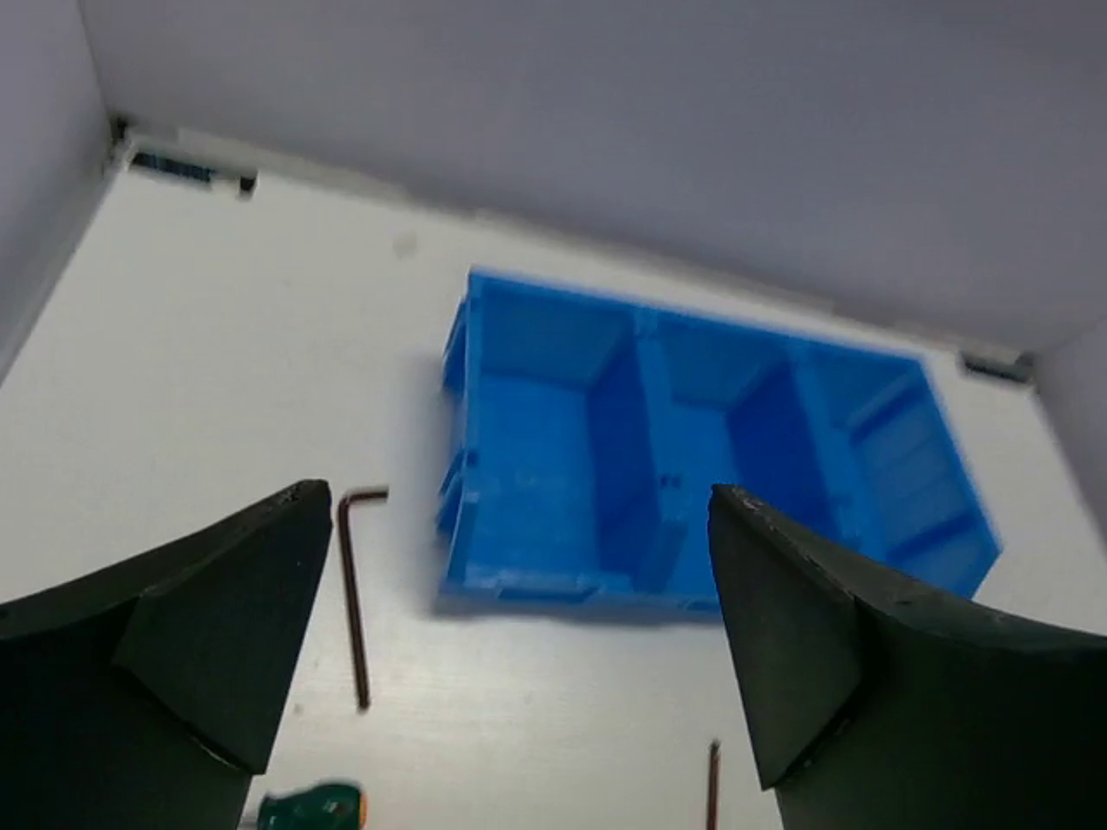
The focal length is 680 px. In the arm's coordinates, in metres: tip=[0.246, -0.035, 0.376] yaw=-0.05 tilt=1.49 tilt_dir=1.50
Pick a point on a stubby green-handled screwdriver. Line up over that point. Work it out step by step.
Stubby green-handled screwdriver: pixel (308, 804)
Going straight down, the gripper lands at: (346, 747)
Offset right in the image ~ -0.018 m
Offset up in the image ~ -0.036 m
Image right, in the arm's axes = (cos(yaw), sin(yaw)) = (cos(-0.05), sin(-0.05)) = (0.999, -0.050)
Image up, in the arm's axes = (-sin(yaw), cos(yaw)) = (0.050, 0.999)
Move = offset right * image right + offset up * image up = -0.018 * (0.999, -0.050) + (-0.036) * (0.050, 0.999) = (-0.020, -0.035) m
Goal = tip + move = (0.246, -0.035) + (-0.020, -0.035) = (0.226, -0.070) m
Distance to move = sqrt((-0.020)**2 + (-0.035)**2) = 0.040 m
Lined up before moving (within 0.02 m)? 0.040 >= 0.02, so no
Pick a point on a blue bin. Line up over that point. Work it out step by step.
Blue bin: pixel (606, 410)
Going straight down, the gripper lands at: (346, 747)
Offset right in the image ~ 0.172 m
Offset up in the image ~ 0.272 m
Image right, in the arm's axes = (cos(yaw), sin(yaw)) = (cos(-0.05), sin(-0.05)) = (0.999, -0.050)
Image up, in the arm's axes = (-sin(yaw), cos(yaw)) = (0.050, 0.999)
Move = offset right * image right + offset up * image up = 0.172 * (0.999, -0.050) + 0.272 * (0.050, 0.999) = (0.185, 0.263) m
Goal = tip + move = (0.246, -0.035) + (0.185, 0.263) = (0.431, 0.228) m
Distance to move = sqrt(0.185**2 + 0.263**2) = 0.322 m
Lined up before moving (within 0.02 m)? 0.322 >= 0.02, so no
